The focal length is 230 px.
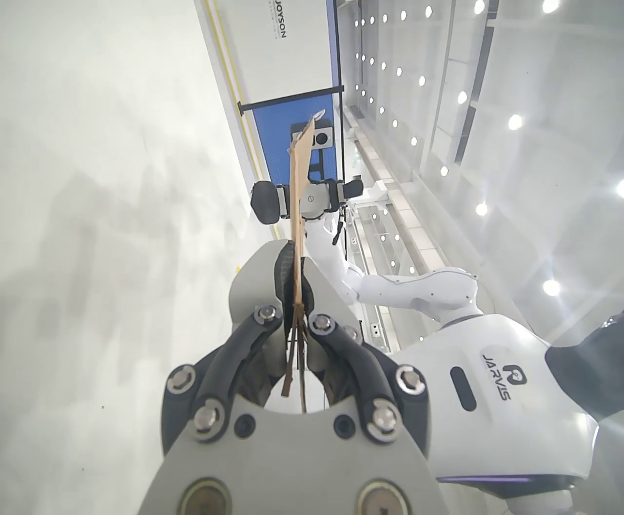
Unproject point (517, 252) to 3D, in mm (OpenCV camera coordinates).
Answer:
(3637, -153, 3681)

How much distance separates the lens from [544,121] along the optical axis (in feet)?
9.429

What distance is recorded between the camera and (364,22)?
504.6cm

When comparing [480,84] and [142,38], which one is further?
[480,84]

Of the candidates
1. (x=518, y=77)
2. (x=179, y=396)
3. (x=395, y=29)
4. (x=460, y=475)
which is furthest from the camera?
(x=395, y=29)

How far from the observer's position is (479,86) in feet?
12.048

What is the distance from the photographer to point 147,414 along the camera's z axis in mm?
224

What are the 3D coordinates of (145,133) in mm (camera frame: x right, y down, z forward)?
(-178, -149, 262)

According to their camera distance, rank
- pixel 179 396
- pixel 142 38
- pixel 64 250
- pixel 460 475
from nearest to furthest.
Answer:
1. pixel 179 396
2. pixel 64 250
3. pixel 142 38
4. pixel 460 475

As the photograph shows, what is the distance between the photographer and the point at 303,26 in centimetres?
209.4

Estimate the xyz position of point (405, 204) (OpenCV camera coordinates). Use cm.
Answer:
(275.1, -148.5, 592.9)

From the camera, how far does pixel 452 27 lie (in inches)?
148.15

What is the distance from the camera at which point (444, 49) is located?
4.049 metres

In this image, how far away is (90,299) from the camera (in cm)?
18.1

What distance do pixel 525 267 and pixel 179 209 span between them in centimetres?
506.4

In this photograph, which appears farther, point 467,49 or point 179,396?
point 467,49

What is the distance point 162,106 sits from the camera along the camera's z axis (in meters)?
0.296

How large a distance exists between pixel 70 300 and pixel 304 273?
0.181 m

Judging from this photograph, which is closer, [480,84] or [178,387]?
[178,387]

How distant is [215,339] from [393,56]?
7494mm

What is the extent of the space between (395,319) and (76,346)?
18.919 feet

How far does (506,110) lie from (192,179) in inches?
199.14

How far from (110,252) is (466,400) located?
520 mm
